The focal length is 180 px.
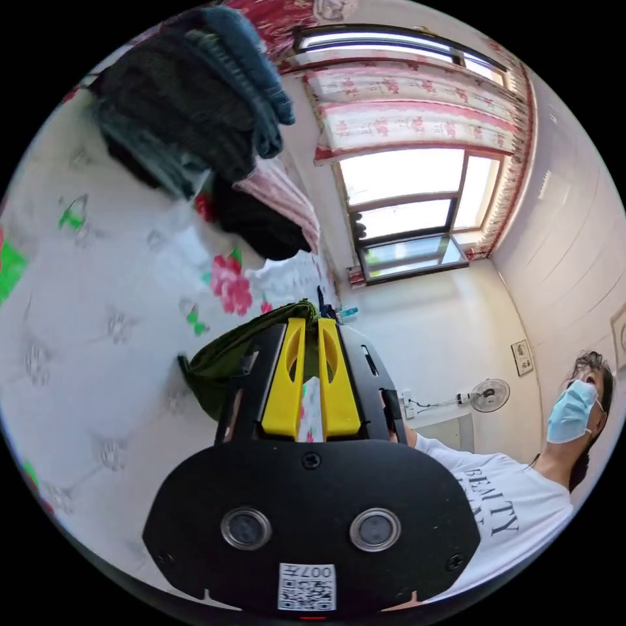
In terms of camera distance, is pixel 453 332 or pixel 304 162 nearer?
pixel 304 162

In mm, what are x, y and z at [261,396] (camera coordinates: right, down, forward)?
(-23, 32, 71)

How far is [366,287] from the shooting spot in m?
2.57

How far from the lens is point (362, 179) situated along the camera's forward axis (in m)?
1.54

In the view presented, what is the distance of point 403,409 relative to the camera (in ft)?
5.92

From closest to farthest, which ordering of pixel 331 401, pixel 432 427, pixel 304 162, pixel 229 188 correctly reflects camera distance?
pixel 331 401 < pixel 229 188 < pixel 304 162 < pixel 432 427

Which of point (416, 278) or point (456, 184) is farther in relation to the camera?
point (416, 278)

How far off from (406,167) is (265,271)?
193.7cm

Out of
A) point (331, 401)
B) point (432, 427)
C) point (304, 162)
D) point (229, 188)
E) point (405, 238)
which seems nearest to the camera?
point (331, 401)

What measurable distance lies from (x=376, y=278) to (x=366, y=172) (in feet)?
3.93

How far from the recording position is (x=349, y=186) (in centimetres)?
162.0

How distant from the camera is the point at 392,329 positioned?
2238 mm

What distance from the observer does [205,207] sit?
0.31 metres

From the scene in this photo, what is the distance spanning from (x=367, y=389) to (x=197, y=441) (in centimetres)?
28.2

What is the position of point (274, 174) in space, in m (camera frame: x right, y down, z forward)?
(-0.113, -0.395, 0.401)

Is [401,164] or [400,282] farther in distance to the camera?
[400,282]

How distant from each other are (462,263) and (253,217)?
2.47 m

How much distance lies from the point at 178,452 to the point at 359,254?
2.45m

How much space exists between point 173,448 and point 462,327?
8.988 ft

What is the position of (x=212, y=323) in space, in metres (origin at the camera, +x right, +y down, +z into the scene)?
(-0.190, 0.007, 0.307)

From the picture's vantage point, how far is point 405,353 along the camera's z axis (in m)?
2.07

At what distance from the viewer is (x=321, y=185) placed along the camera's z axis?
138.3 cm

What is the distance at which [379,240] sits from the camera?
2.30 meters
